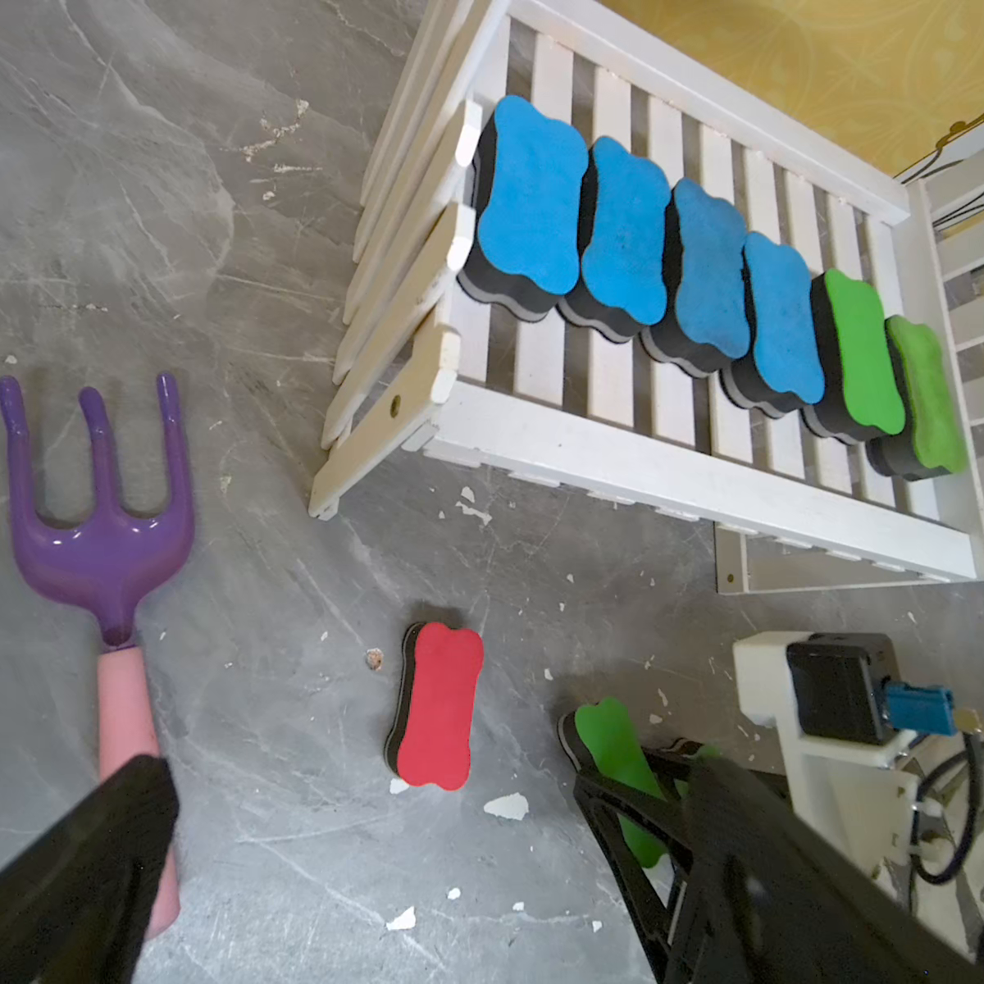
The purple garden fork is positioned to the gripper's left.
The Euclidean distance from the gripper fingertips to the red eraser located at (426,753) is one hundred eighty-two millimetres.
